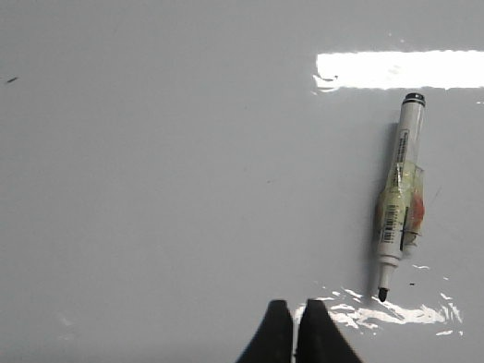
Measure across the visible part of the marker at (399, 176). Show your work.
True size ≈ 13.2 cm
Opposite edges: (383, 300), (410, 93)
Size in the image = √((410 - 383)² + (300 - 93)²) = 209 px
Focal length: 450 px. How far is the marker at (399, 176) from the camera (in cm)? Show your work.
Depth = focal length × true size / size in the image = 450 × 13.2 / 209 = 28.4 cm
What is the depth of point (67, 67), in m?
0.313
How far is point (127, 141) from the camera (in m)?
0.300
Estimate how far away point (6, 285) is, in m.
0.271
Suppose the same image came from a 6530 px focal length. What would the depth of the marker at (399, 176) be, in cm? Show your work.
Depth = focal length × true size / size in the image = 6530 × 13.2 / 209 = 412.4 cm
